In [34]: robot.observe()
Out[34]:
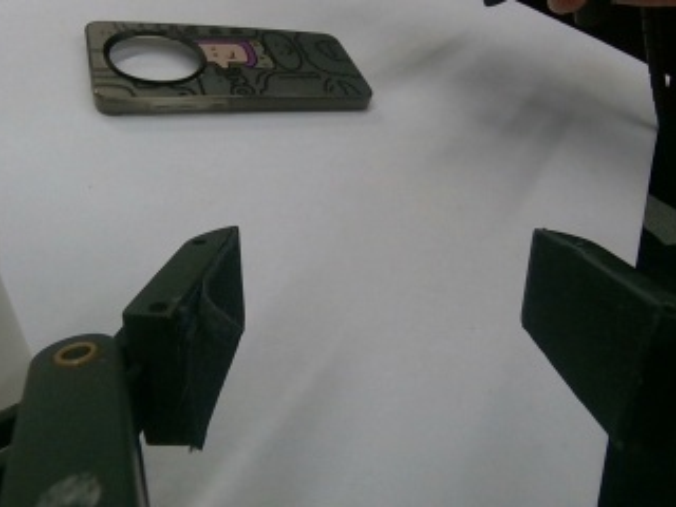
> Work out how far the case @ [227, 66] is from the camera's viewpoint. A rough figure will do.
about 0.27 metres
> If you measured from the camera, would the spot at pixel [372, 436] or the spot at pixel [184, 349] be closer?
the spot at pixel [184, 349]
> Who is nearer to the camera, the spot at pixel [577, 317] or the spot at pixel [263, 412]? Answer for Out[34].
the spot at pixel [577, 317]
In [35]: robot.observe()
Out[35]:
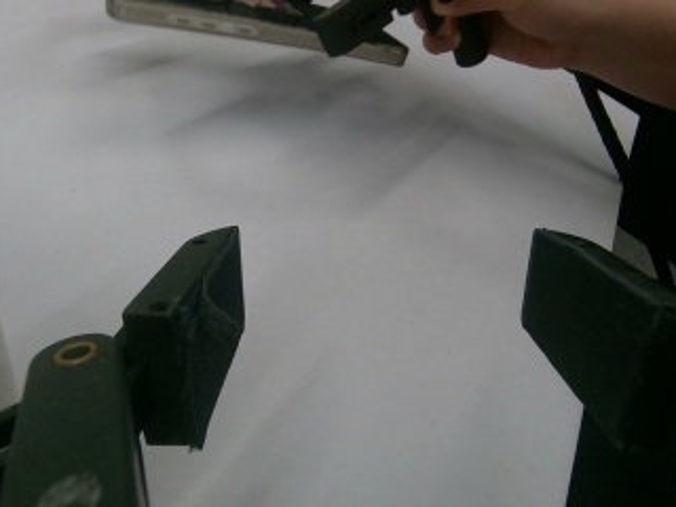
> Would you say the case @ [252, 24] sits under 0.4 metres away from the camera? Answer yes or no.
yes
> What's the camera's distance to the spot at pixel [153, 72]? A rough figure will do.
about 0.27 metres
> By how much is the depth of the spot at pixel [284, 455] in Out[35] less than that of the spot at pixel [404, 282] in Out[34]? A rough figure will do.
0.06 metres
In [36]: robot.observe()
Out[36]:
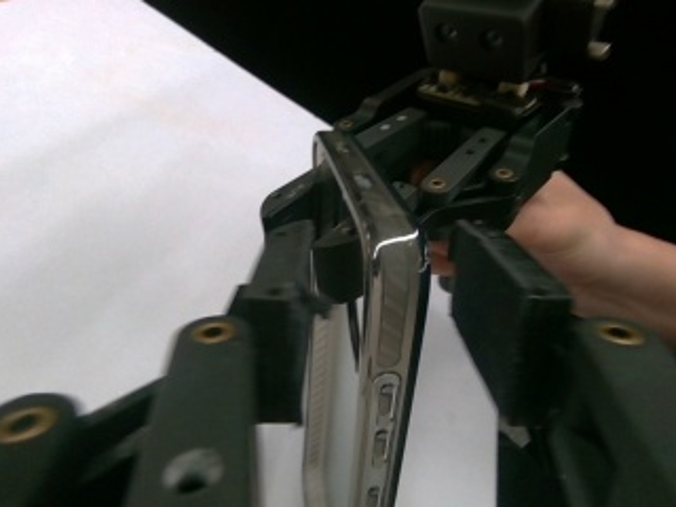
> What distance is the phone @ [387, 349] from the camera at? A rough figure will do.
about 0.08 metres
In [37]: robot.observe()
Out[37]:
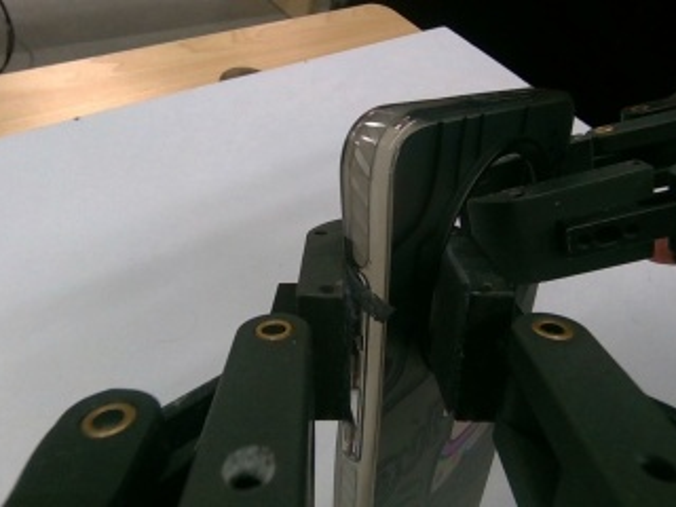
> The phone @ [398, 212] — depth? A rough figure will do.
about 0.08 metres
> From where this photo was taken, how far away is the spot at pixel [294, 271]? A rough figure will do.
about 0.27 metres
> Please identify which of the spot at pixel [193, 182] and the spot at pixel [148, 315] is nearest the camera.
the spot at pixel [148, 315]
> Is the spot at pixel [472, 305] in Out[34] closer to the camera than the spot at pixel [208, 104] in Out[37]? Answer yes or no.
yes
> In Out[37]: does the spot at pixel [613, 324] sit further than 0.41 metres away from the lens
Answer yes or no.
no
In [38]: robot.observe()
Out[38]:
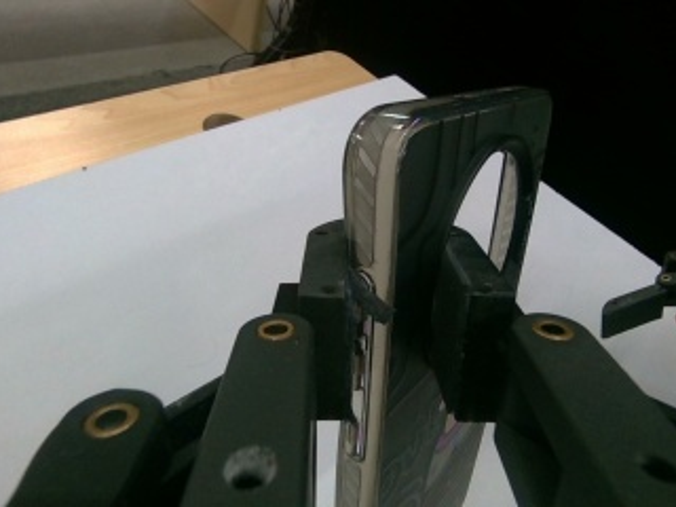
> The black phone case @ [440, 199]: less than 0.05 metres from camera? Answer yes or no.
no
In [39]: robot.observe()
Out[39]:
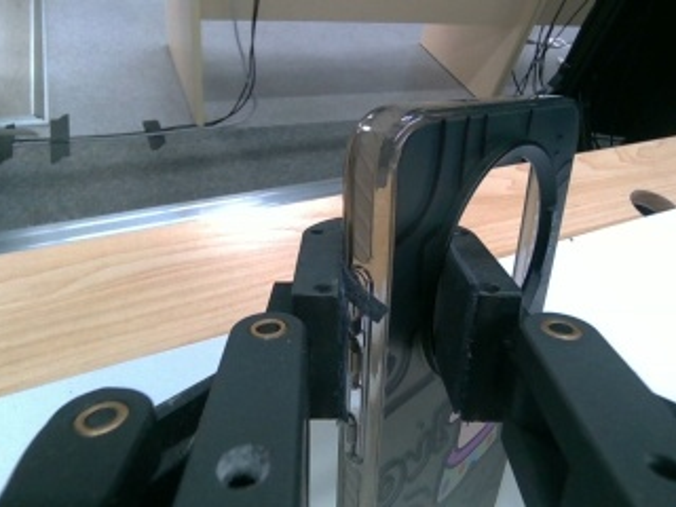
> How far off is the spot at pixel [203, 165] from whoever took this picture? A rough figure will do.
about 1.32 metres
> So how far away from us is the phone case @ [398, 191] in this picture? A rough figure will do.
about 0.08 metres
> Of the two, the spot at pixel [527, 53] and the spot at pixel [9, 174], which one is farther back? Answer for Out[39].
the spot at pixel [527, 53]
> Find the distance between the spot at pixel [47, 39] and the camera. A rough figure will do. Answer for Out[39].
about 1.64 metres
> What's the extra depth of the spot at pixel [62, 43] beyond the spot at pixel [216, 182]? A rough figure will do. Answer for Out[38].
about 1.18 metres
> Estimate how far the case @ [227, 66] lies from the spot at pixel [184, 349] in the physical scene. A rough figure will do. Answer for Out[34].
about 0.24 metres
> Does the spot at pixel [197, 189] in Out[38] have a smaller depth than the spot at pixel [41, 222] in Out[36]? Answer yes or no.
no
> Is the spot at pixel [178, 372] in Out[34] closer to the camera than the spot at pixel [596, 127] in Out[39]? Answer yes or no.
yes
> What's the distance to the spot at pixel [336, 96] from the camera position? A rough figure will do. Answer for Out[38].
about 0.51 metres
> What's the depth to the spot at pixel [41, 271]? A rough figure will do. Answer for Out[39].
about 0.26 metres
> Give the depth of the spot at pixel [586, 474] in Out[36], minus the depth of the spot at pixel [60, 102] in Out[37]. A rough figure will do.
-0.29 metres
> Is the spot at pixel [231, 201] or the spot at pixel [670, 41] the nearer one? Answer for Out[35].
the spot at pixel [231, 201]
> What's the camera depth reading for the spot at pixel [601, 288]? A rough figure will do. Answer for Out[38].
about 0.42 metres
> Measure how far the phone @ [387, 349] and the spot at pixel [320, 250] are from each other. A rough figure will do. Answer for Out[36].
about 0.05 metres
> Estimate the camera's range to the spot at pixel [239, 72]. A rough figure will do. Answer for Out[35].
about 0.30 metres
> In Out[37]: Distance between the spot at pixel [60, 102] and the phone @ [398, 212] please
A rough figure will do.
about 0.37 metres
